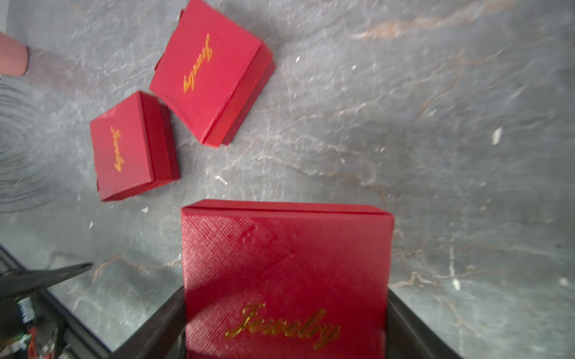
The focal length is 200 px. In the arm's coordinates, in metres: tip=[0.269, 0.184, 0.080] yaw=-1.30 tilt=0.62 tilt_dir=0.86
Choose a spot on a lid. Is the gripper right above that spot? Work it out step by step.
Lid: pixel (286, 257)
Going straight down, the gripper lands at: (283, 293)
Error right in the image ≈ 0.008 m
Error up in the image ≈ 0.022 m
Image right, in the arm's axes = (cos(yaw), sin(yaw)) = (cos(-1.30), sin(-1.30)) = (0.267, -0.964)
Image up, in the arm's axes = (-sin(yaw), cos(yaw)) = (0.964, 0.267)
Move = error right × image right + error up × image up = 0.008 × (0.267, -0.964) + 0.022 × (0.964, 0.267) = (0.023, -0.002) m
New position = tip + move = (0.269, 0.184) + (0.023, -0.002) = (0.292, 0.182) m
Distance to move = √(0.023² + (-0.002)²) = 0.023 m
Lined up (within 0.02 m)? 0.023 ≥ 0.02, so no
